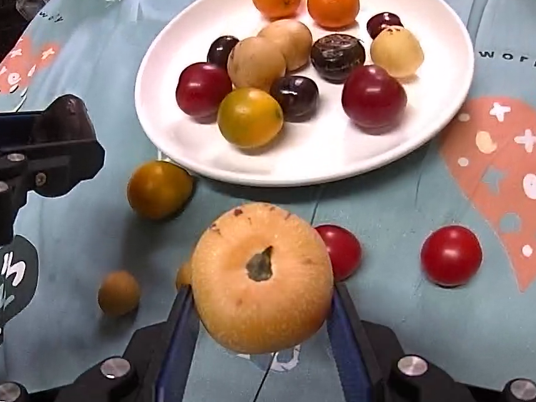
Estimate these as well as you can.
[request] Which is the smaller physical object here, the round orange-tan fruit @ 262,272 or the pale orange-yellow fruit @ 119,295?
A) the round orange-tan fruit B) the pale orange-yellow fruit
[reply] B
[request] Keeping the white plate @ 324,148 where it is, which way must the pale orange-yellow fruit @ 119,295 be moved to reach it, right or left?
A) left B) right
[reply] B
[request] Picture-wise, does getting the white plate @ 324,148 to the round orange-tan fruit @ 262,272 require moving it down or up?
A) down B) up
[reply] A
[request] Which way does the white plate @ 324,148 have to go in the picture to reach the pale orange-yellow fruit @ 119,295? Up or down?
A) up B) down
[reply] B
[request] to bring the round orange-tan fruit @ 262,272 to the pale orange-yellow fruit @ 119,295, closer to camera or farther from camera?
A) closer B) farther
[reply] B
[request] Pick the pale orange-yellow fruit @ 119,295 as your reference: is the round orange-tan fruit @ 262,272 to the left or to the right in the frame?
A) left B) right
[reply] B
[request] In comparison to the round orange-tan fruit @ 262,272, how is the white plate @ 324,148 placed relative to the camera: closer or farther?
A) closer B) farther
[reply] B
